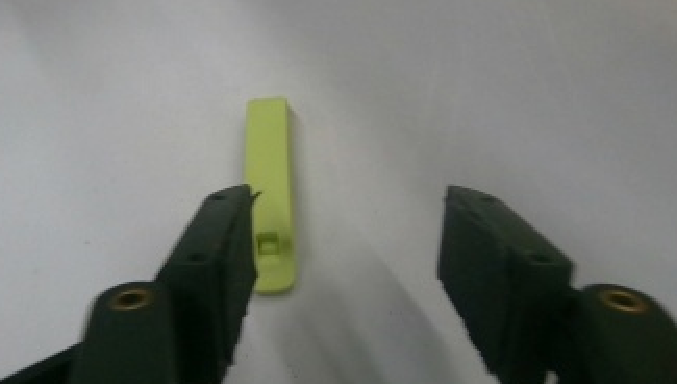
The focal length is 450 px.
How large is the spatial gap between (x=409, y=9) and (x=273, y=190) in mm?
101

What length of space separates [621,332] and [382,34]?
0.469ft

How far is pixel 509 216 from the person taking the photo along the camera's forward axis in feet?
0.290

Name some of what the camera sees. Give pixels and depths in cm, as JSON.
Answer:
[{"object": "lime-green strip", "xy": [273, 193], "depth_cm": 13.4}]

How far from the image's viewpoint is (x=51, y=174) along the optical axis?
14.8 cm

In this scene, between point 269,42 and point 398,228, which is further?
point 269,42

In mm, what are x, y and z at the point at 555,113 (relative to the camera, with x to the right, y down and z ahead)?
(71, -26, 155)

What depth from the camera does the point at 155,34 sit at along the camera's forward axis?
7.28 inches

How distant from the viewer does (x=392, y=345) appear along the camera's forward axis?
116mm

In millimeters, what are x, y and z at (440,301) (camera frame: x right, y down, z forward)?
(27, 29, 122)

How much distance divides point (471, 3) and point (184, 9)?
119mm

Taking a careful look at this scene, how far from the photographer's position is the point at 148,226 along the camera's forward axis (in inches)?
5.37

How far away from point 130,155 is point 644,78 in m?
0.178

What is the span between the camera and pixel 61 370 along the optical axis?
62mm

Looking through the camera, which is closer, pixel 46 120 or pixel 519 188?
pixel 519 188

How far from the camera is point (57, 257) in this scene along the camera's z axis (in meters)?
0.132

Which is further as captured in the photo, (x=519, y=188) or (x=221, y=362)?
(x=519, y=188)

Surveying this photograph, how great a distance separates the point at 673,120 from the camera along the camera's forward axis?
15.2cm
